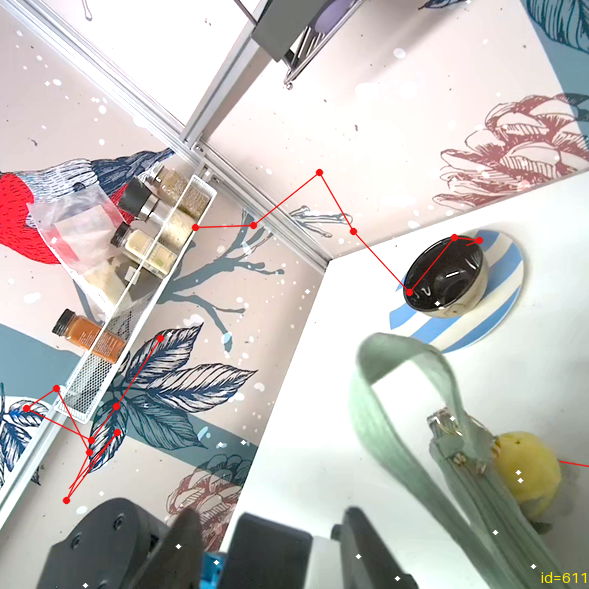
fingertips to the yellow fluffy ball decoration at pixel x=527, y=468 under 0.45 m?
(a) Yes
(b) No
a
